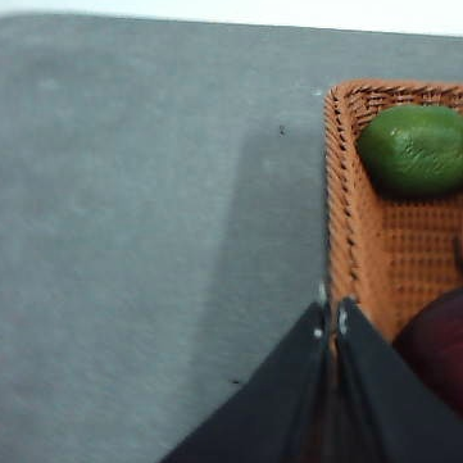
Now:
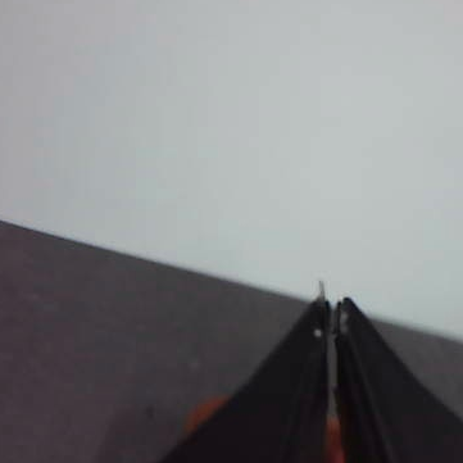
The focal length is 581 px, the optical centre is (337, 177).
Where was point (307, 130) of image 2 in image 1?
out of view
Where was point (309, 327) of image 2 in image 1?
on the gripper
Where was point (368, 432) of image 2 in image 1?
on the gripper
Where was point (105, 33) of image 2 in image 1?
out of view
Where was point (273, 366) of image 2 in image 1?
on the gripper
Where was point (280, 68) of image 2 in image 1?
out of view
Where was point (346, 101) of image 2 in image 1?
out of view
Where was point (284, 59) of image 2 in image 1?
out of view
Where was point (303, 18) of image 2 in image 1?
out of view
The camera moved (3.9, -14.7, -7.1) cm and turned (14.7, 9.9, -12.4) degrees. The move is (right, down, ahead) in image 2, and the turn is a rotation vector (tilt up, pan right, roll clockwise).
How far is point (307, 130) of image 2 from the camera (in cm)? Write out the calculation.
In image 1: out of view, so can't triangulate
Depth by eye: about 76.1 cm
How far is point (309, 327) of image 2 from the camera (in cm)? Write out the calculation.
In image 1: it moves with the camera, so can't triangulate
Depth by eye: about 10.9 cm
